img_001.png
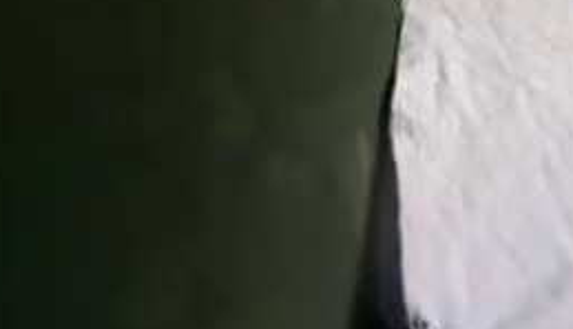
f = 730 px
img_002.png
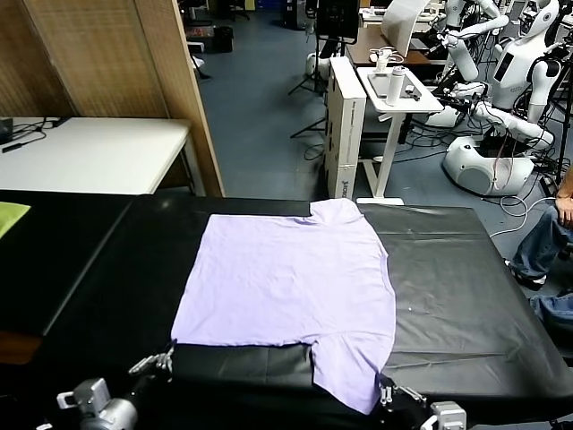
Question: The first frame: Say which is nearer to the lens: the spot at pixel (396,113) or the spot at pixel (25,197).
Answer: The closer one is the spot at pixel (25,197).

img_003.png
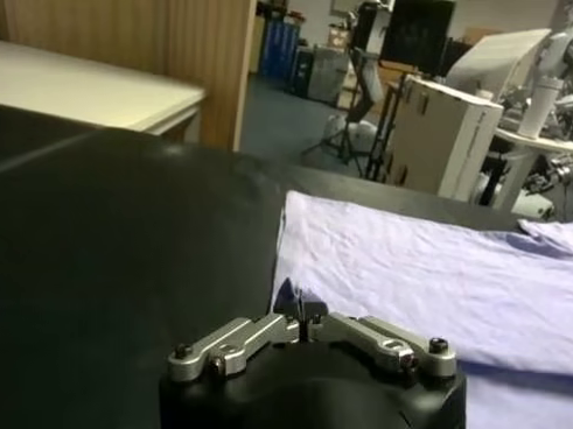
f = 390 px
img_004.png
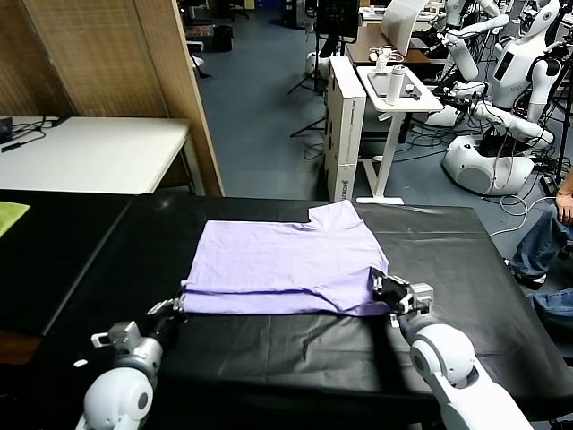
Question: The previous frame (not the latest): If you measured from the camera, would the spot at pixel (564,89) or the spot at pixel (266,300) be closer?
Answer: the spot at pixel (266,300)

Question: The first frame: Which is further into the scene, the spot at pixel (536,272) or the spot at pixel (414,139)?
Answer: The spot at pixel (414,139) is the more distant one.

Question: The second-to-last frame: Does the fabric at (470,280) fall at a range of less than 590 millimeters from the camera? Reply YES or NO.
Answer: YES

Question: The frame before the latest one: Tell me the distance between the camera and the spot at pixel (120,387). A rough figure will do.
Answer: About 206 millimeters.

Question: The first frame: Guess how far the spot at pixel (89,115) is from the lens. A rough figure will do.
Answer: It's roughly 306 millimeters from the lens.

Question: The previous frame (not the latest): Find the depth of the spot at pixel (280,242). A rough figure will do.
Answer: Depth: 369 millimeters.

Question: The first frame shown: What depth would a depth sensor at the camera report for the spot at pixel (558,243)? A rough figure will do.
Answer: Roughly 294 millimeters.

